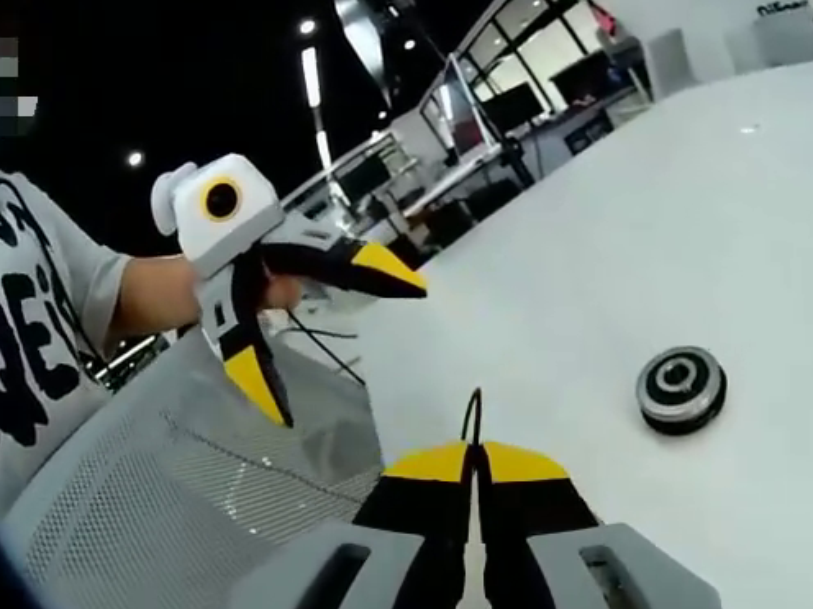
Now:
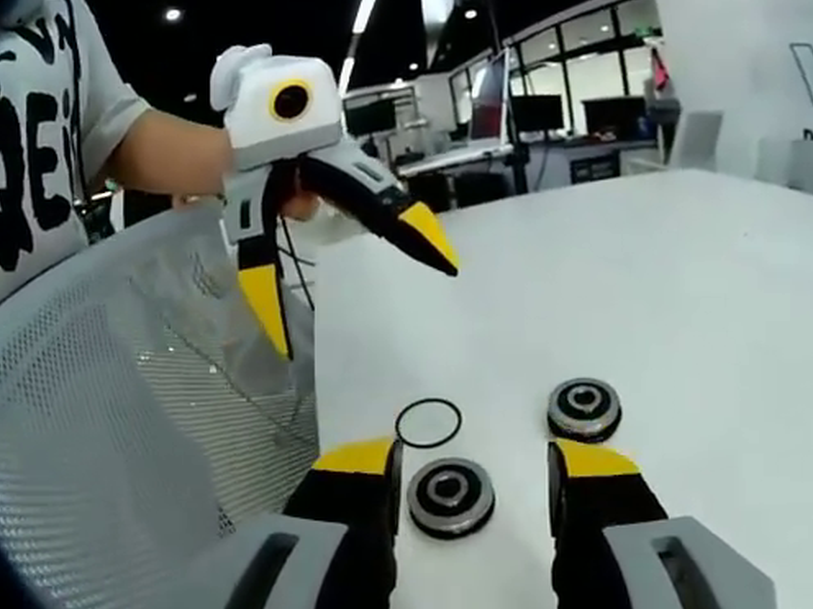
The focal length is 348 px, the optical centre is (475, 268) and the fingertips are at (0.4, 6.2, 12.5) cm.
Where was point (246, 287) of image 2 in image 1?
[235, 377]
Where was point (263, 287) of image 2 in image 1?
[247, 371]
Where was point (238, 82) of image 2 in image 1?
[173, 203]
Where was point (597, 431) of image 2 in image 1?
[704, 409]
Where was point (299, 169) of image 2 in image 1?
[263, 258]
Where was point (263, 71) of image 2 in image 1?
[189, 184]
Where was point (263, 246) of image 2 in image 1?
[241, 334]
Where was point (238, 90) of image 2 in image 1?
[175, 210]
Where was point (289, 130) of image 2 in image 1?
[232, 226]
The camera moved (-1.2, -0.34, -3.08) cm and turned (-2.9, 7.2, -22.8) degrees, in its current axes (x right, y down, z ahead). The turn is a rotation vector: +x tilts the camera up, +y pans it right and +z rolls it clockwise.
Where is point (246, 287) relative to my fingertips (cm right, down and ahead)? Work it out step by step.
In image 1: (235, 377)
Lens distortion: too large to triangulate
Depth ≈ 14.3 cm
Right of the camera ≈ -11.2 cm
Down from the camera ≈ 0.9 cm
From the fingertips = (right, down, depth) - fingertips = (-11.2, 0.9, 14.3) - (0.4, 6.2, 12.5) = (-11.6, -5.3, 1.8) cm
Is that point where the fingertips would close? no
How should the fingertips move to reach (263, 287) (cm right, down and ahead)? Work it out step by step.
In image 1: (247, 371)
Lens distortion: too large to triangulate
Depth ≈ 14.5 cm
Right of the camera ≈ -10.2 cm
Down from the camera ≈ 0.9 cm
From the fingertips = (right, down, depth) - fingertips = (-10.2, 0.9, 14.5) - (0.4, 6.2, 12.5) = (-10.6, -5.3, 2.0) cm
Is that point where the fingertips would close? no
